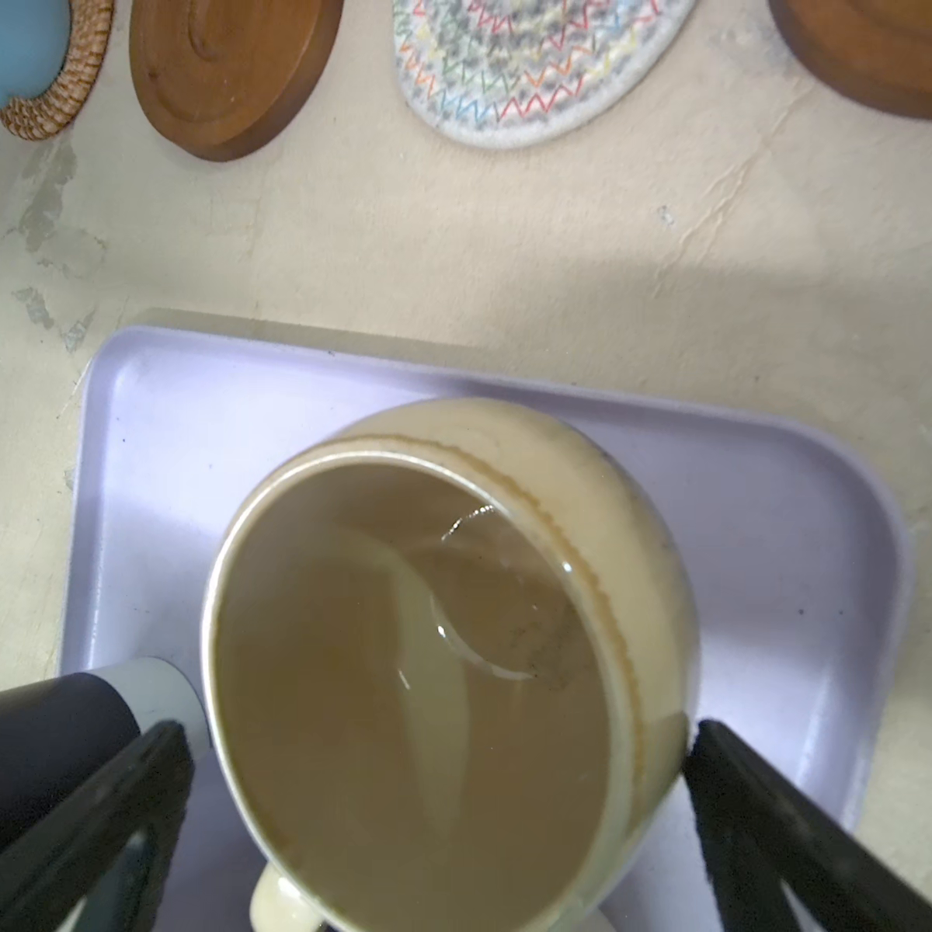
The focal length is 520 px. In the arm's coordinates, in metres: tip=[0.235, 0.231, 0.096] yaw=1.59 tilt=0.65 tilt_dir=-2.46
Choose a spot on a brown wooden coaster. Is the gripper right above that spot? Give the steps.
Brown wooden coaster: pixel (227, 60)
Where the gripper would land: (550, 637)
Gap right in the image ≈ -0.131 m
Gap up in the image ≈ 0.210 m
Image right, in the arm's axes = (cos(yaw), sin(yaw)) = (cos(1.59), sin(1.59)) = (-0.019, 1.000)
Image up, in the arm's axes = (-sin(yaw), cos(yaw)) = (-1.000, -0.019)
Move = gap right × image right + gap up × image up = -0.131 × (-0.019, 1.000) + 0.210 × (-1.000, -0.019) = (-0.208, -0.135) m
New position = tip + move = (0.235, 0.231) + (-0.208, -0.135) = (0.027, 0.096) m
Length of the move = √((-0.208)² + (-0.135)²) = 0.248 m
Lined up (within 0.02 m)? 0.248 ≥ 0.02, so no
